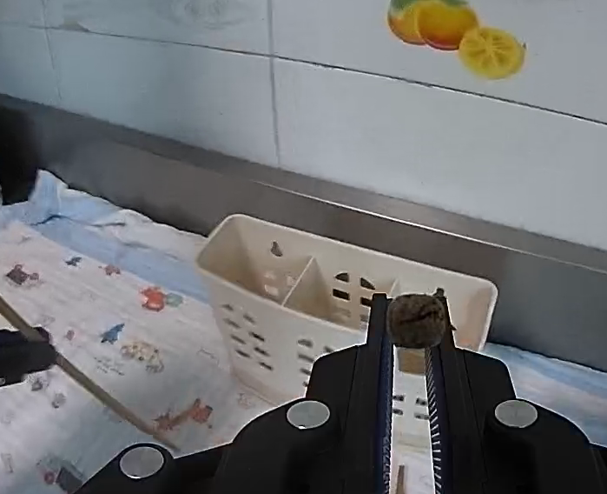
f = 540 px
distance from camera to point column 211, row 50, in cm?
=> 44.1
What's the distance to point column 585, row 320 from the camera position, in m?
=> 0.395
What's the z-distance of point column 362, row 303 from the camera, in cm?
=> 39.4
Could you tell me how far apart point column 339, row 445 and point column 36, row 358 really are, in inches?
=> 9.8
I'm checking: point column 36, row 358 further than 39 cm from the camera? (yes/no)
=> No.
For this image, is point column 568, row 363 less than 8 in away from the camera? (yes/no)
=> No.
